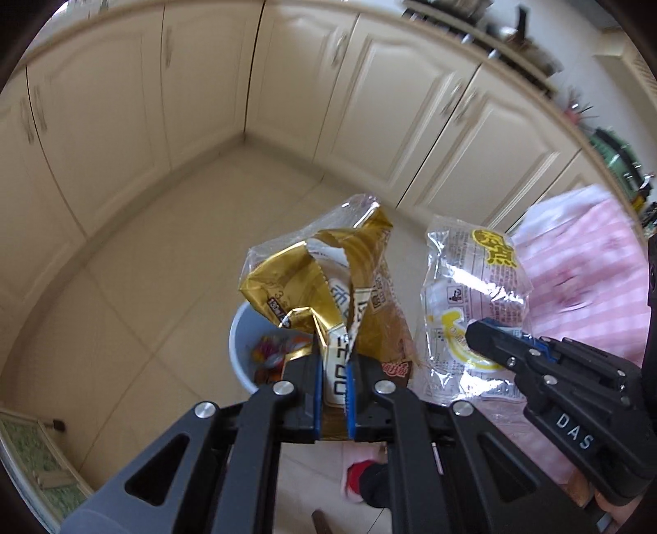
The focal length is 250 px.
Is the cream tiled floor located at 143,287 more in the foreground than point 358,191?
yes
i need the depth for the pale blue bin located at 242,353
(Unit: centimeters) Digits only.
42.0
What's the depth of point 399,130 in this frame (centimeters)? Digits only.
75.0
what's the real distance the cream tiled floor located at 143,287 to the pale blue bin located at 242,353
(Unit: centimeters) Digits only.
50.0
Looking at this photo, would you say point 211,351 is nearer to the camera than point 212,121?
yes
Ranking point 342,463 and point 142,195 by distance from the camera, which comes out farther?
point 142,195
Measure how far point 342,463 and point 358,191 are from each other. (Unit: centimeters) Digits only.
99.3
